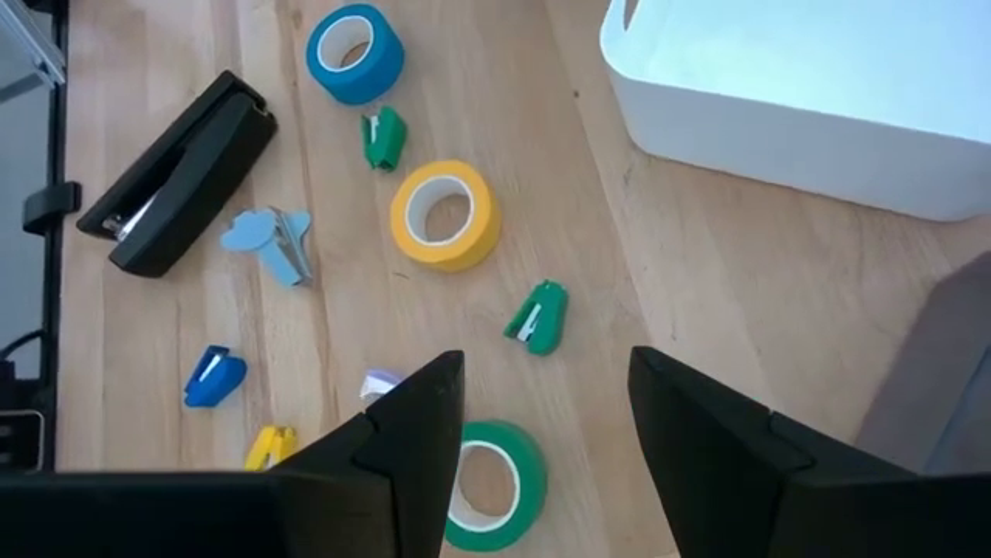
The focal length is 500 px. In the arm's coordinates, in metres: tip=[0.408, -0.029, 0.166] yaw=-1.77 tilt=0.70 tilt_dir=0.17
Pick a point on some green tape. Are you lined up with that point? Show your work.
Green tape: at (480, 533)
Going straight down, the gripper lands at: (613, 404)
Gap right in the image ≈ -0.064 m
Gap up in the image ≈ -0.061 m
Image right, in the arm's axes = (cos(yaw), sin(yaw)) = (cos(-1.77), sin(-1.77)) = (-0.198, -0.980)
Image up, in the arm's axes = (-sin(yaw), cos(yaw)) = (0.980, -0.198)
Move = gap right · image right + gap up · image up = -0.064 · (-0.198, -0.980) + (-0.061) · (0.980, -0.198) = (-0.047, 0.075) m
New position = tip + move = (0.408, -0.029) + (-0.047, 0.075) = (0.361, 0.046) m
Length of the move = √((-0.047)² + 0.075²) = 0.089 m
Lined up (within 0.02 m)? 0.089 ≥ 0.02, so no
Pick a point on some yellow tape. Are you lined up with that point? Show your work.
Yellow tape: at (442, 179)
Going straight down, the gripper lands at: (613, 404)
Gap right in the image ≈ -0.087 m
Gap up in the image ≈ 0.127 m
Image right, in the arm's axes = (cos(yaw), sin(yaw)) = (cos(-1.77), sin(-1.77)) = (-0.198, -0.980)
Image up, in the arm's axes = (-sin(yaw), cos(yaw)) = (0.980, -0.198)
Move = gap right · image right + gap up · image up = -0.087 · (-0.198, -0.980) + 0.127 · (0.980, -0.198) = (0.142, 0.060) m
New position = tip + move = (0.408, -0.029) + (0.142, 0.060) = (0.550, 0.031) m
Length of the move = √(0.142² + 0.060²) = 0.154 m
Lined up (within 0.02 m)? 0.154 ≥ 0.02, so no
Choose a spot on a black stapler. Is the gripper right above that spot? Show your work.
Black stapler: at (166, 196)
Going straight down, the gripper lands at: (613, 404)
Gap right in the image ≈ -0.284 m
Gap up in the image ≈ 0.139 m
Image right, in the arm's axes = (cos(yaw), sin(yaw)) = (cos(-1.77), sin(-1.77)) = (-0.198, -0.980)
Image up, in the arm's axes = (-sin(yaw), cos(yaw)) = (0.980, -0.198)
Move = gap right · image right + gap up · image up = -0.284 · (-0.198, -0.980) + 0.139 · (0.980, -0.198) = (0.192, 0.251) m
New position = tip + move = (0.408, -0.029) + (0.192, 0.251) = (0.600, 0.222) m
Length of the move = √(0.192² + 0.251²) = 0.316 m
Lined up (within 0.02 m)? 0.316 ≥ 0.02, so no
